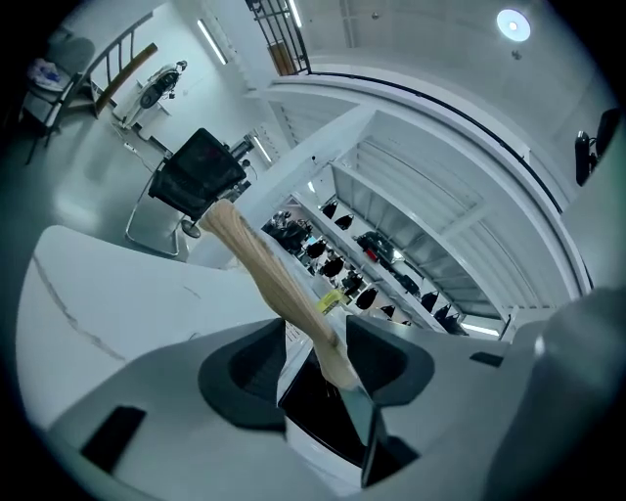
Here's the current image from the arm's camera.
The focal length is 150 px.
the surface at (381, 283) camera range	124.1 cm
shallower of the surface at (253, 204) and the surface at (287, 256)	The surface at (253, 204)
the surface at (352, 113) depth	114.6 cm
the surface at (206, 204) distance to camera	106.2 cm
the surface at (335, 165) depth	113.9 cm
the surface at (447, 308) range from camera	115.3 cm
